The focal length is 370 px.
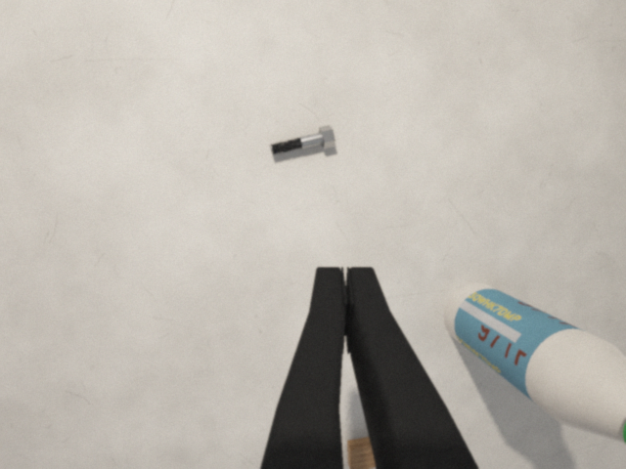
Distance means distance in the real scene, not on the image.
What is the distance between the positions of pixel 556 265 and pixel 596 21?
0.187m

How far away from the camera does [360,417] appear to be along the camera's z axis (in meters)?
0.295

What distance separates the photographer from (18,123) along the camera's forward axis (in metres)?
0.218

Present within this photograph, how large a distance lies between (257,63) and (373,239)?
5.63 inches

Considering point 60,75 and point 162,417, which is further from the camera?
point 162,417

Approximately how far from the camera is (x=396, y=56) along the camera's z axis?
25.1 cm

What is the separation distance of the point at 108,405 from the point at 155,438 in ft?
0.137

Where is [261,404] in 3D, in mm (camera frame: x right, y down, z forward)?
(-39, 128, 277)

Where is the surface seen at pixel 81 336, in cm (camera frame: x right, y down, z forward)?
(-15.4, 6.8, 24.5)

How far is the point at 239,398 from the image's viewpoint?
27.3 cm

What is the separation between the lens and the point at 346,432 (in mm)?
295

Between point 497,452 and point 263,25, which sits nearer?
point 263,25

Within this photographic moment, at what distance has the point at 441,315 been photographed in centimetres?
29.2

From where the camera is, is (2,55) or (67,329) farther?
(67,329)

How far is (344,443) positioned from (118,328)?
0.194 meters

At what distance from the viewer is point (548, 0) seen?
0.864ft

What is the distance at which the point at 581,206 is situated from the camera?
0.298 metres
